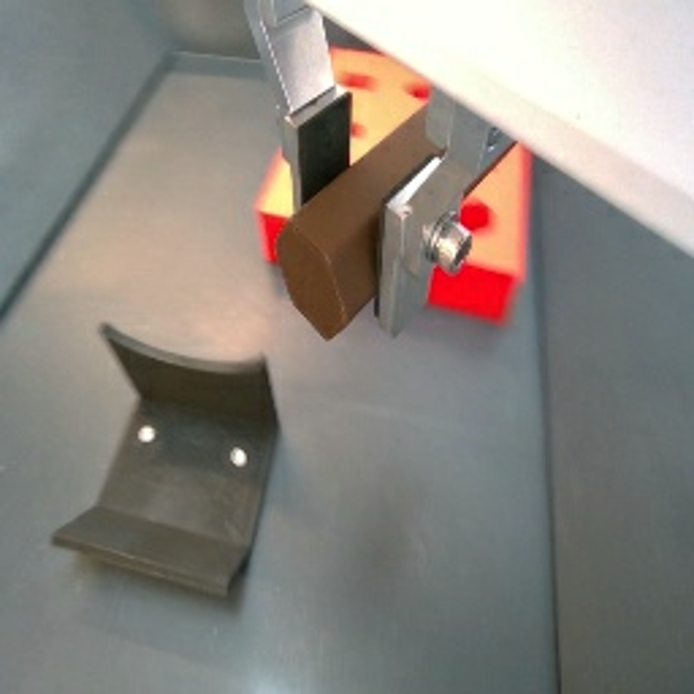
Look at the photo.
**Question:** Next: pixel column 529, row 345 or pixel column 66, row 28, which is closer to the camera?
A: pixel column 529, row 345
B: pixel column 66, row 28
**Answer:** A

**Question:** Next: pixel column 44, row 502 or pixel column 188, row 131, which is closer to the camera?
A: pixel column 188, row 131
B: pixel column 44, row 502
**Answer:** B

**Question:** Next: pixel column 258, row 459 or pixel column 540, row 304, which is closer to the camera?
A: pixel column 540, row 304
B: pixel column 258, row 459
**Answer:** B

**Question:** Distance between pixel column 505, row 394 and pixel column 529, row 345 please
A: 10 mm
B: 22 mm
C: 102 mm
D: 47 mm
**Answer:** D

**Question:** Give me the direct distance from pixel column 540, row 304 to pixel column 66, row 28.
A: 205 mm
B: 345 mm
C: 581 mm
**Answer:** C

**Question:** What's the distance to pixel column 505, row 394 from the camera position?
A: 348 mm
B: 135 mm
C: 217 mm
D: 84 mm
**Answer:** A

